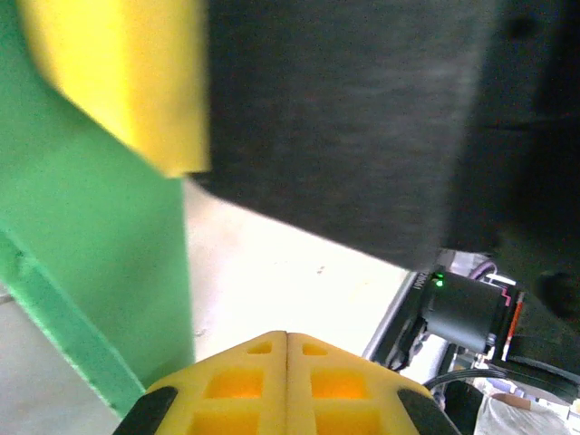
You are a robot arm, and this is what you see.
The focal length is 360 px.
Query: What distance is the surface at (348, 277) from the camera at?
Result: 193 millimeters
Query: From where this photo was taken, how far away is the surface at (100, 180)?
Result: 67 millimeters
Query: Do you think the surface at (103, 40) or the surface at (121, 192) is closer to the camera?
Result: the surface at (103, 40)
Query: Find the distance between the surface at (121, 192) and the surface at (90, 387).
Result: 47 millimeters
Query: How much distance separates the camera from the surface at (90, 387)?
Result: 82 millimeters
